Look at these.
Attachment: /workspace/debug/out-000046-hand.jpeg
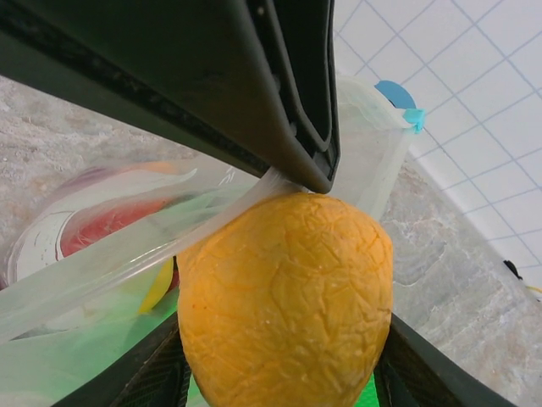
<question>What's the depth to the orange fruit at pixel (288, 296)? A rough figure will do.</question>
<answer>The depth is 7cm.</answer>
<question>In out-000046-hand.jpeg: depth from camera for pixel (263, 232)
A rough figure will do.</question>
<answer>Its depth is about 8cm.</answer>
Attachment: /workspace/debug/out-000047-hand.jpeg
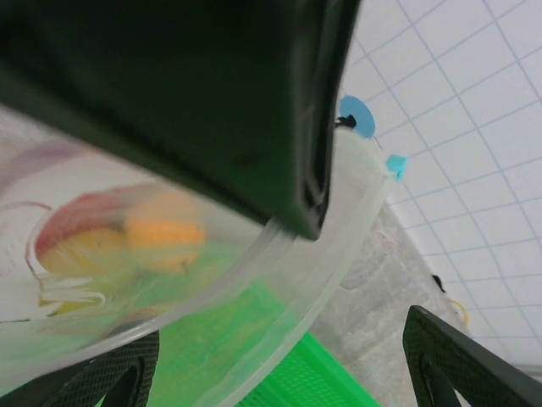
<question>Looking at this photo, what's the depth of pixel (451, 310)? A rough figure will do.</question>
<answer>Depth: 68cm.</answer>
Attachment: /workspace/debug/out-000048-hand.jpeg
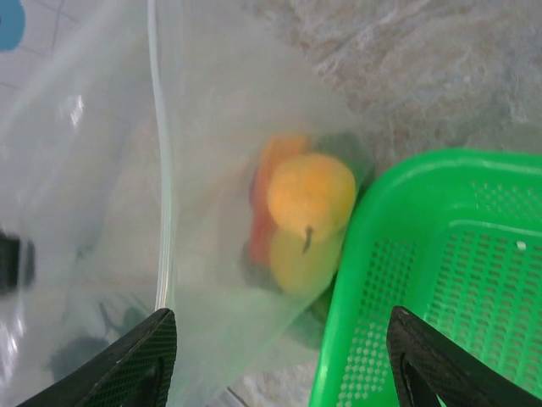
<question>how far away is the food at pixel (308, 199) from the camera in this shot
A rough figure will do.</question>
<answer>About 22cm from the camera.</answer>
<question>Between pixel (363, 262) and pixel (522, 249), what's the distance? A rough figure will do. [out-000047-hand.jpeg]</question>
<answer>About 28cm.</answer>
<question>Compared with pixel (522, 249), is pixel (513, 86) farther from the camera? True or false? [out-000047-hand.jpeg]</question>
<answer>False.</answer>
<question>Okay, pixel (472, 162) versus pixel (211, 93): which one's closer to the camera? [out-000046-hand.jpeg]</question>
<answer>Pixel (211, 93).</answer>
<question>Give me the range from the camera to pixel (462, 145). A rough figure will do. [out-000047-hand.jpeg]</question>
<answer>Estimated at 54cm.</answer>
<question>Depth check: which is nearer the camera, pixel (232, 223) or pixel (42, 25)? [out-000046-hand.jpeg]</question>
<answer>Pixel (42, 25) is the nearer one.</answer>
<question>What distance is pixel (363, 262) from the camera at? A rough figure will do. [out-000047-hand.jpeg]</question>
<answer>Depth: 55cm.</answer>
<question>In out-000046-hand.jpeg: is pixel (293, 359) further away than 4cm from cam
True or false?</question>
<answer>True.</answer>
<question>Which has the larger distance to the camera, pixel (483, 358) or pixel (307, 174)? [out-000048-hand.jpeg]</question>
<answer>Pixel (483, 358) is further.</answer>
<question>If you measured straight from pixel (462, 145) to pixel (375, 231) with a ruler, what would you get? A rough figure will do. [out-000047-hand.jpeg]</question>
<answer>approx 20cm</answer>
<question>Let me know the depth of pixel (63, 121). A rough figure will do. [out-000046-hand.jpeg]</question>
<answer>36cm from the camera.</answer>
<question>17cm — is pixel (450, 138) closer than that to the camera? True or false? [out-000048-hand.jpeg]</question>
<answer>False.</answer>
